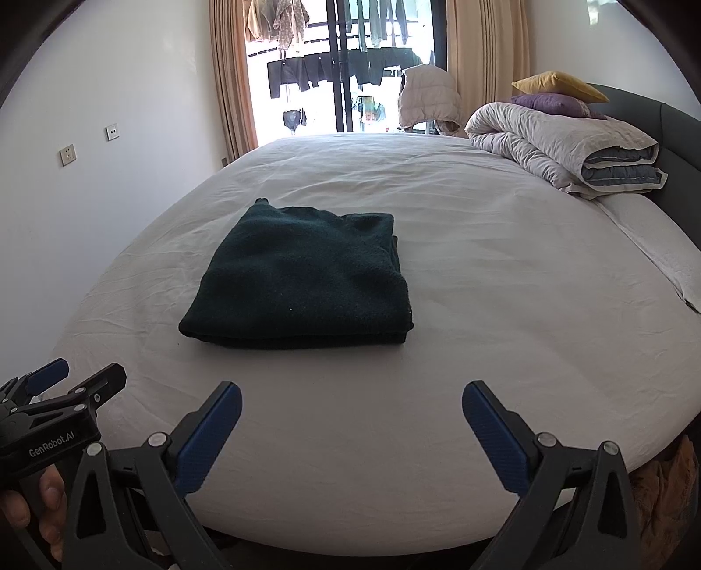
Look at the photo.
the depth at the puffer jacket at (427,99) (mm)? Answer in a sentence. The puffer jacket at (427,99) has a depth from the camera of 1659 millimeters.
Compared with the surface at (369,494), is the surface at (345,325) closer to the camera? No
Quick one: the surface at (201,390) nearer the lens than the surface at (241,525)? No
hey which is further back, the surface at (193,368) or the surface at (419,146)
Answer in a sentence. Seen from the camera, of the surface at (193,368) and the surface at (419,146) the further one is the surface at (419,146).
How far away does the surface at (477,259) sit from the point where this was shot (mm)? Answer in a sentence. The distance from the camera to the surface at (477,259) is 376 millimeters.
